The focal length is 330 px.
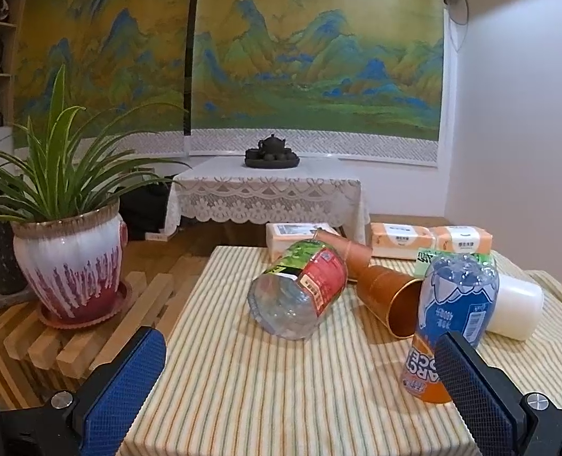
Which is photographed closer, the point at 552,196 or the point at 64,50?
the point at 552,196

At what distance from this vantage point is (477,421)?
0.068m

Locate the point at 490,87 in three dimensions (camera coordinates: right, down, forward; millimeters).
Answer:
(1038, -716, 1293)

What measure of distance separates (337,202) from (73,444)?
1175 mm

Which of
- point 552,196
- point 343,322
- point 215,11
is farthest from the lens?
point 215,11

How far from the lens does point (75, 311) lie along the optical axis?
1.133ft

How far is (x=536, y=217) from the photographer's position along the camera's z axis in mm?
1022

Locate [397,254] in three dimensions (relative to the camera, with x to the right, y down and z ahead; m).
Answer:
(0.198, 0.046, 0.534)

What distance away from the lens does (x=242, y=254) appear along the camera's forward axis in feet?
1.835

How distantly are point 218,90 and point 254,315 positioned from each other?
5.460 feet

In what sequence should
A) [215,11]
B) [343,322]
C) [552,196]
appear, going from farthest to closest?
1. [215,11]
2. [552,196]
3. [343,322]

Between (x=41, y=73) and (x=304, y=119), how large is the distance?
189.0cm

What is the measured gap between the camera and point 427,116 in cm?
172.8

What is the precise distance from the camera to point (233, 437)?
0.216m

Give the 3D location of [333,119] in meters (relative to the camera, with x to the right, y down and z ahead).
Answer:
(0.292, -0.618, 1.770)

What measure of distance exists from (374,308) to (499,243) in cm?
131.3

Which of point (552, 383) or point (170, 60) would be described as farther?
point (170, 60)

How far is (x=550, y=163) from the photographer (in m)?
0.923

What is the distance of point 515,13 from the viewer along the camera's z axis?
95.2 cm

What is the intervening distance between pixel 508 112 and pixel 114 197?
1555mm

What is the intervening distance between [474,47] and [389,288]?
1760mm

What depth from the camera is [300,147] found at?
6.002 ft

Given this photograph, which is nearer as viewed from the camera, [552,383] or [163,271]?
[552,383]
